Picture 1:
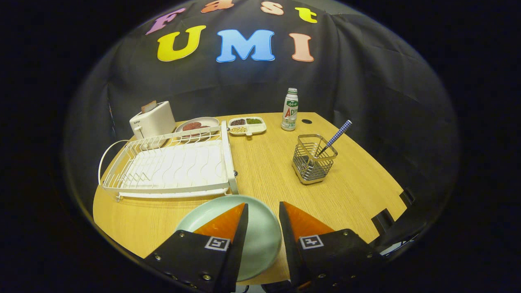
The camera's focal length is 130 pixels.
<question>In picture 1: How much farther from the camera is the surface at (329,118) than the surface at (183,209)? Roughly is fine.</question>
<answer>about 74 centimetres</answer>
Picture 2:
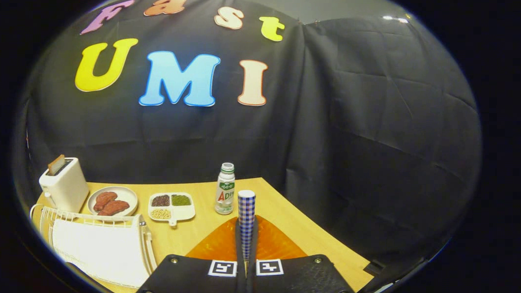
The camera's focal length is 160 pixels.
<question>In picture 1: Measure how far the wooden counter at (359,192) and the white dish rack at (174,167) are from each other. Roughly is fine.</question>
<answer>about 53 centimetres</answer>
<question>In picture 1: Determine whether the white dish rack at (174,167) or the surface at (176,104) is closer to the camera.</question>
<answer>the white dish rack at (174,167)</answer>
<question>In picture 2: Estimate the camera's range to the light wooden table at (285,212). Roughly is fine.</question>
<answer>about 55 centimetres</answer>
